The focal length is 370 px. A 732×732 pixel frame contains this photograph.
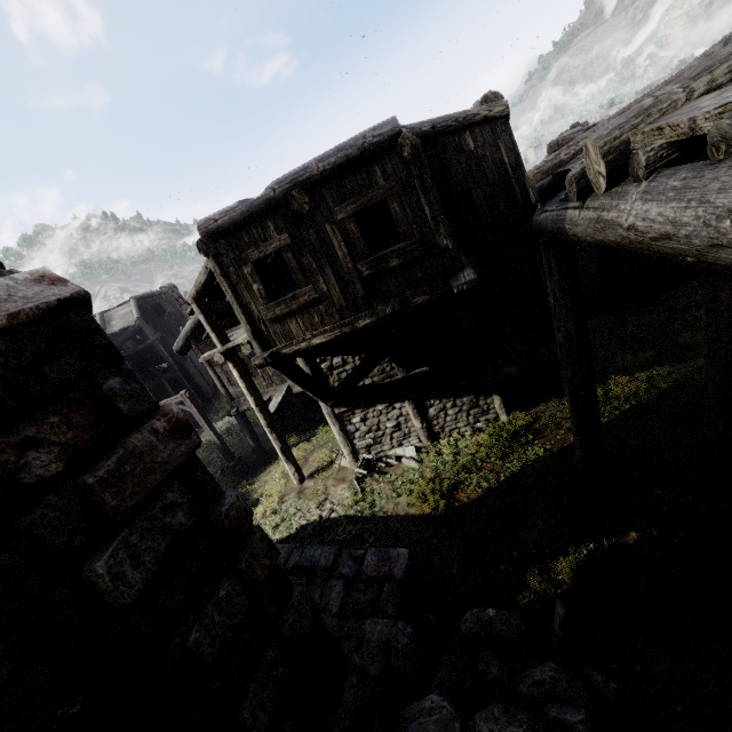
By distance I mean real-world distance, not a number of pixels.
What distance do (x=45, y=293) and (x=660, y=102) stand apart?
4.36 meters

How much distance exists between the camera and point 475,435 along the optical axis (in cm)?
1090

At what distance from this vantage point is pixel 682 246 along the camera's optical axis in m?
2.03

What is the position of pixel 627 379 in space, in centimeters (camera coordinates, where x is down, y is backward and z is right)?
(36, -991, 708)

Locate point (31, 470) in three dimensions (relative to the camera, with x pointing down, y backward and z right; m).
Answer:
(0.56, -1.97, -1.80)

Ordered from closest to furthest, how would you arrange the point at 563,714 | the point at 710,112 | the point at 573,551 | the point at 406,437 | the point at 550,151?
the point at 710,112, the point at 563,714, the point at 573,551, the point at 406,437, the point at 550,151

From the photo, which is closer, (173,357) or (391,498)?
(391,498)

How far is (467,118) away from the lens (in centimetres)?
822

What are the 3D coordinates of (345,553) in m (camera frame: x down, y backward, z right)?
(3.60, -7.05, -0.39)

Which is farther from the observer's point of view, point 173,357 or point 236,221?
point 173,357

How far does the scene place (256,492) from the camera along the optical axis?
13.3m

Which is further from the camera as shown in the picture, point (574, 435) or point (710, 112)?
point (574, 435)

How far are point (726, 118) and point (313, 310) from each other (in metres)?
6.80

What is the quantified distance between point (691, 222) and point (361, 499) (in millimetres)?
9698

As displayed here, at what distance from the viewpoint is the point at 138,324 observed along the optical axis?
84.2ft

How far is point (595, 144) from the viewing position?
282 cm

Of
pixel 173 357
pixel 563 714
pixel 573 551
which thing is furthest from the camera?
pixel 173 357

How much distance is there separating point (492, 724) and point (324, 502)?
777cm

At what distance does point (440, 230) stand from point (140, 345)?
2591 cm

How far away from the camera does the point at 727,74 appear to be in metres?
2.51

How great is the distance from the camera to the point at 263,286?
25.6ft

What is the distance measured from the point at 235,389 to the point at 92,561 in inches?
506

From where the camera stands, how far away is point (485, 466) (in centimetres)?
928
